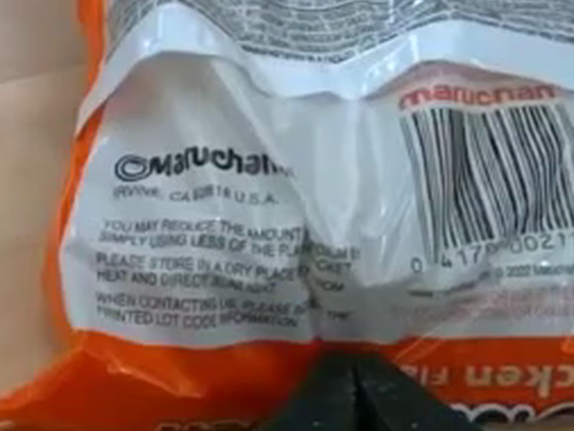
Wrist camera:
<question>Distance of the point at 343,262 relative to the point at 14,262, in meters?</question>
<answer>0.064 m</answer>
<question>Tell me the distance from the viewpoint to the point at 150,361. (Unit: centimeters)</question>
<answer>10.2 cm</answer>
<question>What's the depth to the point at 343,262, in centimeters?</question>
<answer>10.1 cm</answer>
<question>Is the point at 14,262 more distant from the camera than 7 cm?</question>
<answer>yep</answer>
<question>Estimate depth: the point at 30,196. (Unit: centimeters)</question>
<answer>14.3 cm</answer>
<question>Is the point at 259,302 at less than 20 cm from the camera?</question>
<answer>yep</answer>
